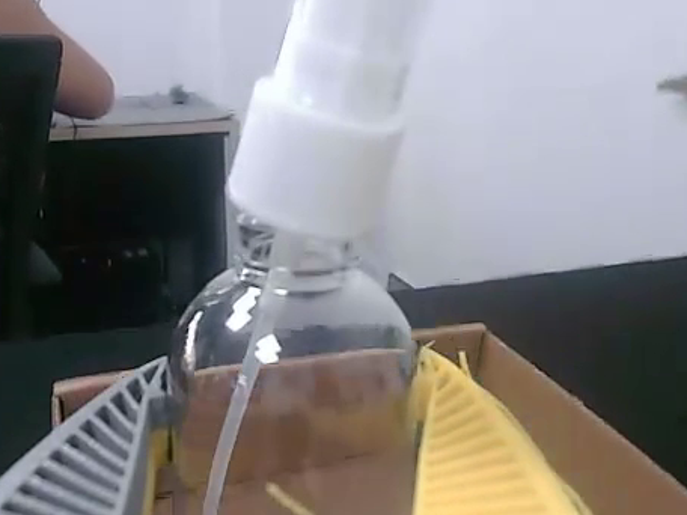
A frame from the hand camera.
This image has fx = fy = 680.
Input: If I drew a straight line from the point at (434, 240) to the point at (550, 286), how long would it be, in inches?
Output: They're about 29.7 inches apart.
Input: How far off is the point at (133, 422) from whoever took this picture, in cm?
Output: Approximately 10.6 centimetres.
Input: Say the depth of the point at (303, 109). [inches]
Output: About 3.8 inches from the camera.
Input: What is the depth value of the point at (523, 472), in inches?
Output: Estimated at 3.9 inches.
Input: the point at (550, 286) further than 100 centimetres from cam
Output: no
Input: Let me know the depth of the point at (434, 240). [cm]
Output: 126.8 centimetres.
